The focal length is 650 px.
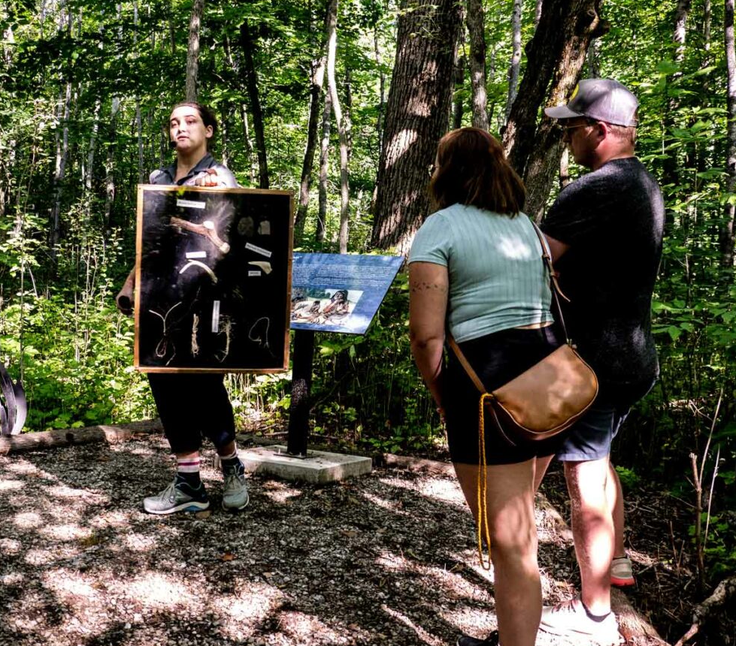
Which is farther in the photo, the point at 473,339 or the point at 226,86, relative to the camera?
the point at 226,86

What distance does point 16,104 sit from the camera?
15.3 metres

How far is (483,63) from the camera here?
658 cm

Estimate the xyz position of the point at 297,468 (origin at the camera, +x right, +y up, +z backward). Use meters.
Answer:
(-0.47, -0.97, -4.35)

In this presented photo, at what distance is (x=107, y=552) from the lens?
305 cm

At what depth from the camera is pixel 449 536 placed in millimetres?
3592

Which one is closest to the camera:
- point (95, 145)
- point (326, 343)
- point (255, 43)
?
point (326, 343)

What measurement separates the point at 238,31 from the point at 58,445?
973 centimetres

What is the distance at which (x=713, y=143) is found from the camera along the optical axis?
775 cm

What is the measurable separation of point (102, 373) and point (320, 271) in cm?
284

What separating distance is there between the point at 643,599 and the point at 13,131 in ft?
33.9

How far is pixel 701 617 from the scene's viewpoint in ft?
8.36

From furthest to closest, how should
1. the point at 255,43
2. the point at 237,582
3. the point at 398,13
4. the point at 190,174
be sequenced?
the point at 255,43, the point at 398,13, the point at 190,174, the point at 237,582

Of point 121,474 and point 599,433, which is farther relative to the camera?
point 121,474

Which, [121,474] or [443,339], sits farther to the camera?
[121,474]

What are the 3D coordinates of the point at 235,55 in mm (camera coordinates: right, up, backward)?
(-3162, 6408, -15612)

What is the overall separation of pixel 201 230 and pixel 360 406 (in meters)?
2.55

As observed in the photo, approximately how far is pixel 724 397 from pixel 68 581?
3956mm

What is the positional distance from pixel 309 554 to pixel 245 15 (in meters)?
9.95

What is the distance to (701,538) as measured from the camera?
280 centimetres

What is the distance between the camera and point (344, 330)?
4.21 m

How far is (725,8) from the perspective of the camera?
339 inches

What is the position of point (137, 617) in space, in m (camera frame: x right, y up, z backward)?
(-0.87, -1.11, -2.47)
